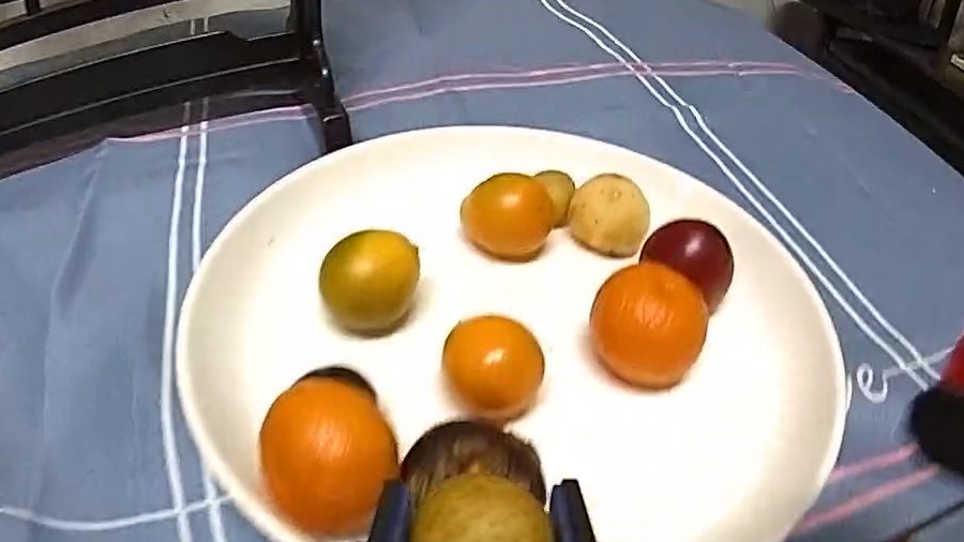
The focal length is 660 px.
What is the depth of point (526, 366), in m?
0.223
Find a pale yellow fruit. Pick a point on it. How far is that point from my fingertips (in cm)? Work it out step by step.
Where the fingertips would meet: pixel (474, 501), depth ~ 13.1 cm
Pale yellow fruit: pixel (612, 212), depth ~ 28.9 cm
Forward = object depth - fingertip depth = 28.9 - 13.1 = 15.8 cm
Right of the fingertips ~ 6.2 cm
Down from the fingertips ~ -8.8 cm
Distance = sqrt(forward**2 + right**2 + down**2) = sqrt(15.8**2 + 6.2**2 + (-8.8)**2) = 19.1 cm
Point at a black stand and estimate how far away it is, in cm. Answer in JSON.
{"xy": [23, 125], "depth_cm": 33.1}
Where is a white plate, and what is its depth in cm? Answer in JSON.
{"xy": [701, 473], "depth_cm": 22.5}
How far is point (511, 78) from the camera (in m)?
0.425
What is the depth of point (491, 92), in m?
0.411
